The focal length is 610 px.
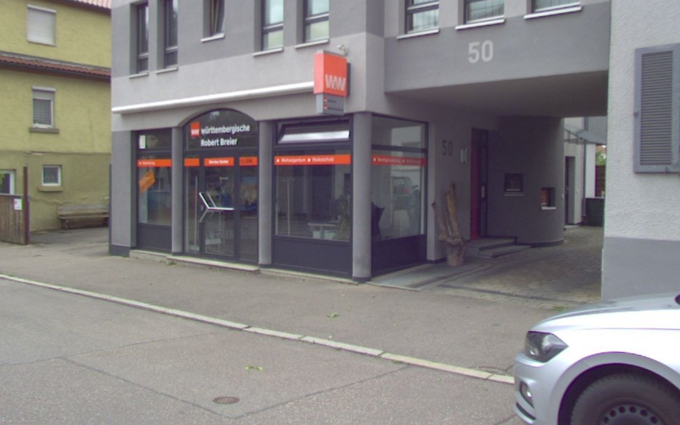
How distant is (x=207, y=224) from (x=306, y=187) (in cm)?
296

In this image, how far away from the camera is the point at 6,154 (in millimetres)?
20258

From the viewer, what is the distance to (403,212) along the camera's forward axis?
13.5 meters

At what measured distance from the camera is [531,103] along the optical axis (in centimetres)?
1159

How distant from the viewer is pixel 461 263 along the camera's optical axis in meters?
11.5

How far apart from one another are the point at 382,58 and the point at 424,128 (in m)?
3.30

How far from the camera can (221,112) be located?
41.7ft

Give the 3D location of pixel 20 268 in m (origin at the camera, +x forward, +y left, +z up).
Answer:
(13.04, 6.94, -1.19)

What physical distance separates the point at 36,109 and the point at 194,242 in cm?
1220

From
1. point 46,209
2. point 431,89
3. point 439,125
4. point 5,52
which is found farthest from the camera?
point 46,209

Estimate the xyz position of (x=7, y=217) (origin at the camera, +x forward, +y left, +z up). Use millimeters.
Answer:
(17795, 9904, -155)

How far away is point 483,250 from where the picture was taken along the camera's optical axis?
12599 mm

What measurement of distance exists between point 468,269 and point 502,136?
392 centimetres

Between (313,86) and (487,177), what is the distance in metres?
5.56

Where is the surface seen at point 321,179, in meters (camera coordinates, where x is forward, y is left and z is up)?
(20.28, 0.62, 1.07)

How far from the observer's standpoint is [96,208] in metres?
22.7

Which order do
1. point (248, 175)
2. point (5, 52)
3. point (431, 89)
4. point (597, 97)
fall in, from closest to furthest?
point (431, 89) → point (597, 97) → point (248, 175) → point (5, 52)

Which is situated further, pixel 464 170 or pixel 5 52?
pixel 5 52

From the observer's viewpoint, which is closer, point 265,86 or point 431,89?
point 431,89

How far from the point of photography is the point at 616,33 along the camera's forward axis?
727 centimetres

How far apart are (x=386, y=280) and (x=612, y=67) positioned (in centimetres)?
471

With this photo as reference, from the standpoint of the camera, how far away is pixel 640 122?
7164 millimetres

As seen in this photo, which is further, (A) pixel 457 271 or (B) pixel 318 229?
(B) pixel 318 229
